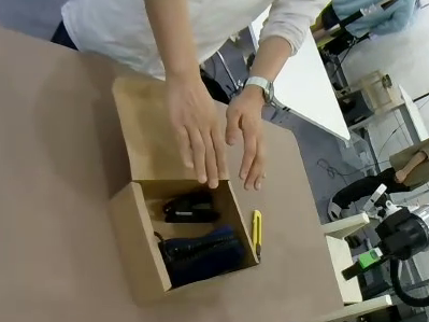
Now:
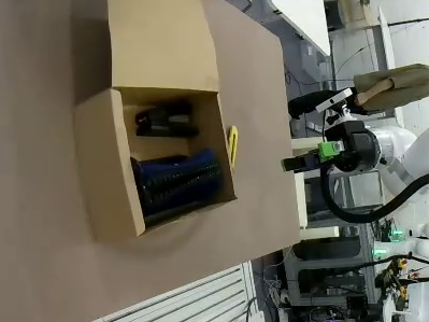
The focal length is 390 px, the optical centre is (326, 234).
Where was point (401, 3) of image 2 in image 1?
[421, 76]
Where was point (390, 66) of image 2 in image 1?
[423, 138]
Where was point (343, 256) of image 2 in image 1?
out of view
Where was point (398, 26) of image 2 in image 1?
[423, 99]
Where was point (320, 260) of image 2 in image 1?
out of view
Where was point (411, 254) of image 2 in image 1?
out of view
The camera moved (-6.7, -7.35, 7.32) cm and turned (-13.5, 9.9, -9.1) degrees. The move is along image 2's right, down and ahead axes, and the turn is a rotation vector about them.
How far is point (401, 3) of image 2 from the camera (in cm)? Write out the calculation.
Match in image 1: (421, 76)
Lens distortion: too large to triangulate
Depth ≈ 390.7 cm
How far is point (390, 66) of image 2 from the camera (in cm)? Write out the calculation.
Match in image 1: (423, 138)
Lens distortion: too large to triangulate
Depth ≈ 325.4 cm
